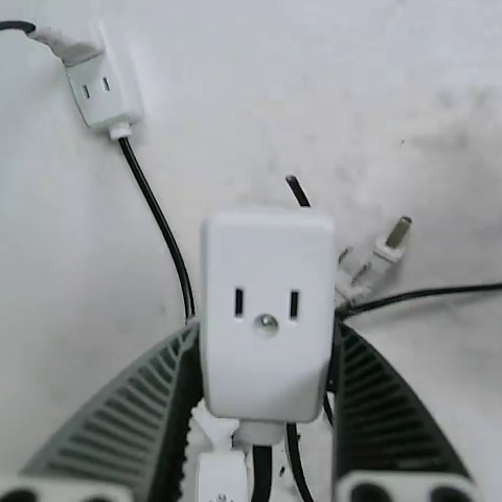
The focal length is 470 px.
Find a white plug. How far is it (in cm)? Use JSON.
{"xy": [268, 260], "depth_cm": 10.5}
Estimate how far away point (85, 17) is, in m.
0.225
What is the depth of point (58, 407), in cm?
28.5
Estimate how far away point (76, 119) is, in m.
0.238
